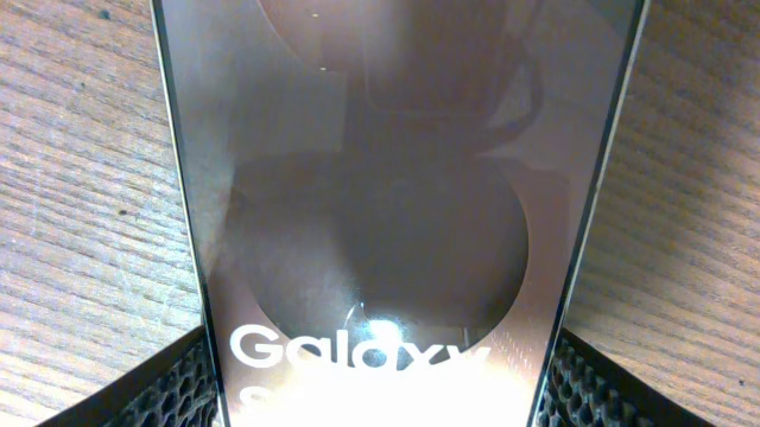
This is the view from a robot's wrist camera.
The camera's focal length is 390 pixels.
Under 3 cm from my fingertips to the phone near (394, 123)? no
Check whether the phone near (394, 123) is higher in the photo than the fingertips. yes
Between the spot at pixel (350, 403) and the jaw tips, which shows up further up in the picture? the jaw tips
